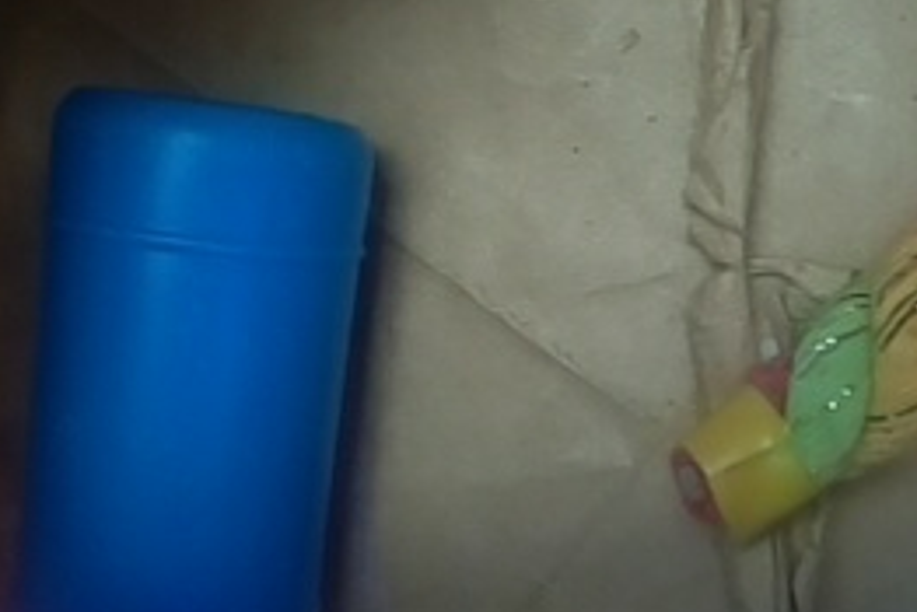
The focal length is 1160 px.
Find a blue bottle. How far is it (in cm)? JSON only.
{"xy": [204, 222], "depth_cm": 9.6}
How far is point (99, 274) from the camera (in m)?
0.10
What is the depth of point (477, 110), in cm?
12.0
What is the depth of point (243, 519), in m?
0.10
